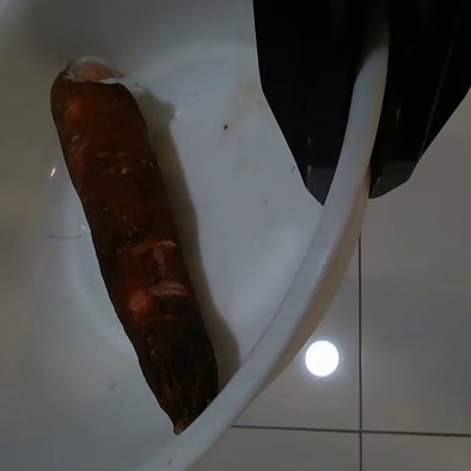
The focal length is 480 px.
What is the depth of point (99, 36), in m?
0.15
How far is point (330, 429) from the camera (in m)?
0.60
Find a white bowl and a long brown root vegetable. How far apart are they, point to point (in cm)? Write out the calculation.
White bowl: at (49, 442), depth ~ 12.8 cm
Long brown root vegetable: at (112, 167), depth ~ 13.2 cm
Difference in the image plane ~ 7.7 cm
Depth difference = 13.2 - 12.8 = 0.4 cm
Distance = sqrt(difference in the image plane**2 + depth difference**2) = sqrt(7.7**2 + 0.4**2) = 7.7 cm
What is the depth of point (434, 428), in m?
0.58
